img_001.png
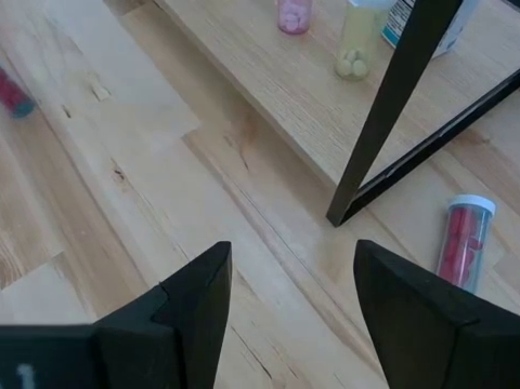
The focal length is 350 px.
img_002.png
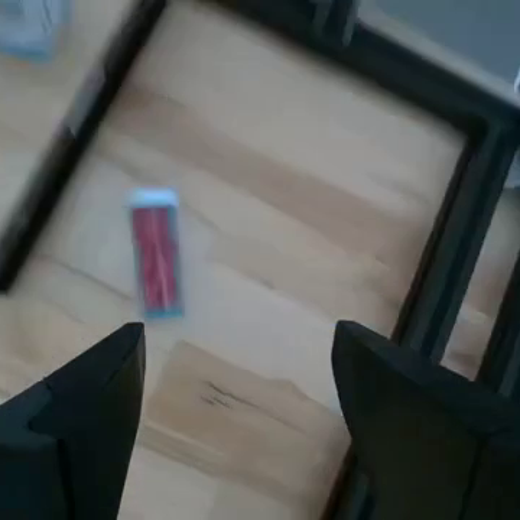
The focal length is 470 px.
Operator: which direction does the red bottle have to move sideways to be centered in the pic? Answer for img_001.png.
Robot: left
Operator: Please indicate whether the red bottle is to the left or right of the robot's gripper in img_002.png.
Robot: left
